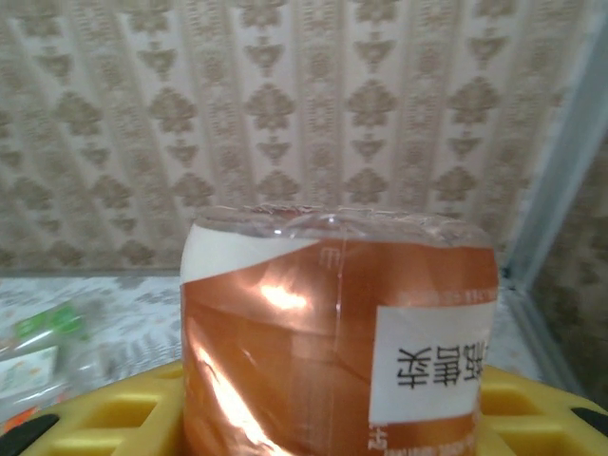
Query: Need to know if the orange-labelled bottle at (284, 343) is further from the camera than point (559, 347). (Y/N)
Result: N
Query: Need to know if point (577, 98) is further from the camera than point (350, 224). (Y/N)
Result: Y
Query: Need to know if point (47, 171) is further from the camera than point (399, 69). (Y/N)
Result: Y
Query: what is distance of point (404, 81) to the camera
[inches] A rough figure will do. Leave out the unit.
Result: 20
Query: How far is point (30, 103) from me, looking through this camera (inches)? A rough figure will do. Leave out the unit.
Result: 21
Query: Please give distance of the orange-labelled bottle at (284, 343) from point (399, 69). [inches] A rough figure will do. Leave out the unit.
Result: 20
